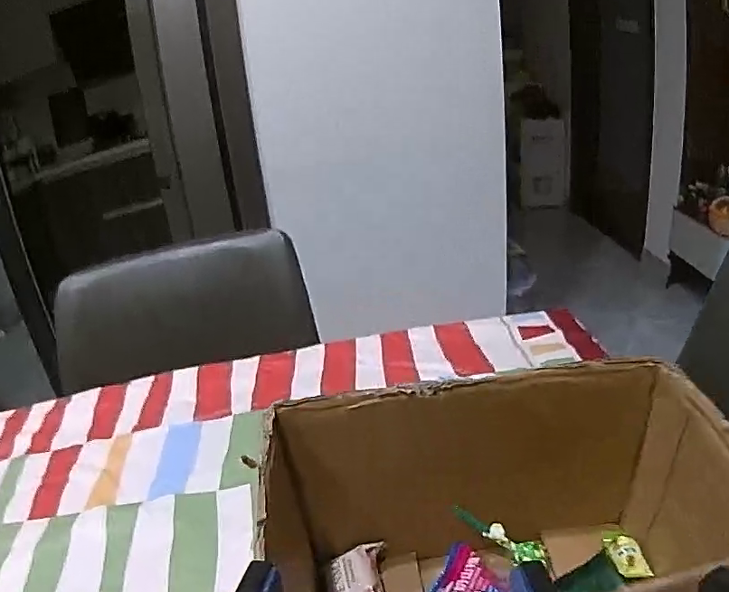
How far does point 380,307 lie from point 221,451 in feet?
3.379

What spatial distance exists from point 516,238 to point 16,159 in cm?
325.3

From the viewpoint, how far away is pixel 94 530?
415 mm

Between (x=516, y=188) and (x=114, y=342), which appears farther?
(x=516, y=188)

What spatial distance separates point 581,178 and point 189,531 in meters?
3.421

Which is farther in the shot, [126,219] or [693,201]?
[126,219]

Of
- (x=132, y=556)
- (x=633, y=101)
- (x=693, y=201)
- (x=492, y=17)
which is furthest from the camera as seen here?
(x=633, y=101)

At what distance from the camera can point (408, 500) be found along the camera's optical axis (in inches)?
12.64

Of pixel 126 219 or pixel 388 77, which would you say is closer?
pixel 388 77

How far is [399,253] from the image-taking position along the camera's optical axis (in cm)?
144.3

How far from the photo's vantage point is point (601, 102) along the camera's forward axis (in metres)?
2.948

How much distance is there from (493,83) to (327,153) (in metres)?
0.434

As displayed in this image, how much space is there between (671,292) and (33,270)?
255.4cm

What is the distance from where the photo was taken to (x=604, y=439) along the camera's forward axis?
313 millimetres

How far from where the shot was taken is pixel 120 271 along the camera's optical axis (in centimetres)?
73.7

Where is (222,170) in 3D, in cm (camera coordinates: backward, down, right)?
(-138.8, -33.7, -36.3)

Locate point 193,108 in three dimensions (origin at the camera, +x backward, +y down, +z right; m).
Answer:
(-1.360, -0.511, -0.442)

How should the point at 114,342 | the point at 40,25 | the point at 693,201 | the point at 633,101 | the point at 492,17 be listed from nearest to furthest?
1. the point at 114,342
2. the point at 492,17
3. the point at 693,201
4. the point at 633,101
5. the point at 40,25

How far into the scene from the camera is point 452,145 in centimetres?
133.8

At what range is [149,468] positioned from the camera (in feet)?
1.586

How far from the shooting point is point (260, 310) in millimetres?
746

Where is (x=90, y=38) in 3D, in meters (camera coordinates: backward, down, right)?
(-2.973, -1.741, -1.702)

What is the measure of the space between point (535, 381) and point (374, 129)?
1.106 meters
